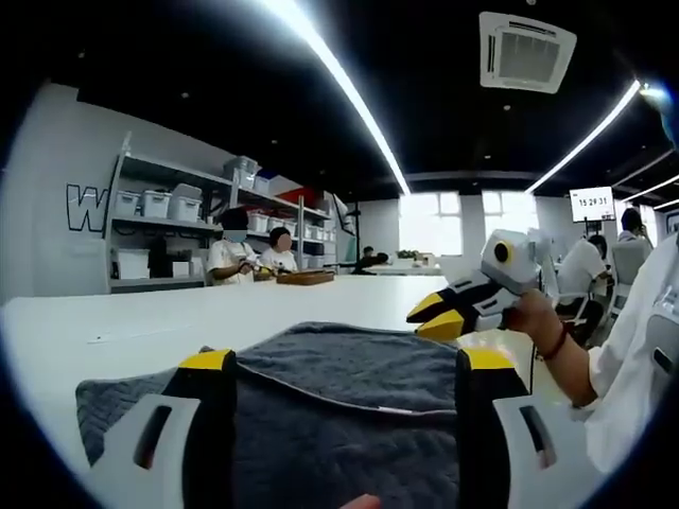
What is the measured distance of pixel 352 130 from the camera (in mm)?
2967

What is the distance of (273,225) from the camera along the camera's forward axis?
316.9 cm

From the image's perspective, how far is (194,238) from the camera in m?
2.532

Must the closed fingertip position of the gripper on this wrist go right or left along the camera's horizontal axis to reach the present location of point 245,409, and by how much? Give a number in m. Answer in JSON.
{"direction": "left", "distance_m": 0.091}

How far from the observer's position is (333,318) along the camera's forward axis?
1.807ft

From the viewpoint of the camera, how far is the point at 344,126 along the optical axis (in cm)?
285.4

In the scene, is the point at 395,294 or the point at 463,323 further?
the point at 395,294

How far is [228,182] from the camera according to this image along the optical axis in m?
2.329

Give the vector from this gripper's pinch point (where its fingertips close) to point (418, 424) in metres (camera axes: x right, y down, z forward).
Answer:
(0.064, 0.089, 0.012)

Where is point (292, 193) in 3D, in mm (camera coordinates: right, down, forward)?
(-1009, -1182, 4230)

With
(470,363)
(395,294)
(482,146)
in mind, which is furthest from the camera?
(482,146)

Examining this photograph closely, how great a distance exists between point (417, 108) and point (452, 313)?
3.065 m

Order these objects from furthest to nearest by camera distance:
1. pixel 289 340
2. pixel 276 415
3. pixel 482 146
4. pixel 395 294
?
1. pixel 482 146
2. pixel 395 294
3. pixel 289 340
4. pixel 276 415

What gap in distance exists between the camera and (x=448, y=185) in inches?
193.19

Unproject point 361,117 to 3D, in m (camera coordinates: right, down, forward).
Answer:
(0.206, -1.602, 2.284)

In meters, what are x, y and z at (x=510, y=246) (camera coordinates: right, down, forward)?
(0.185, -0.008, 0.198)

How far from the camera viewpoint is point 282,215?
12.628 ft

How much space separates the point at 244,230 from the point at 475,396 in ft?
6.359

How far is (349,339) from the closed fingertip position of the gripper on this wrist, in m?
0.290

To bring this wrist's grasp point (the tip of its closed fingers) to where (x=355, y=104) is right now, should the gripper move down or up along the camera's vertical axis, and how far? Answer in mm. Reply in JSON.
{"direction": "up", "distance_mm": 1638}

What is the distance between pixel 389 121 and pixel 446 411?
10.965 ft

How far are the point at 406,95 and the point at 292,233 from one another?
274.0 centimetres

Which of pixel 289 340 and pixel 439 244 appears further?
pixel 439 244

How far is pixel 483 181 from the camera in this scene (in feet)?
14.800

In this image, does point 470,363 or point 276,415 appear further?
point 276,415

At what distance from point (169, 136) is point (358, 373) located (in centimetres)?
329.9

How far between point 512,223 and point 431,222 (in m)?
2.315
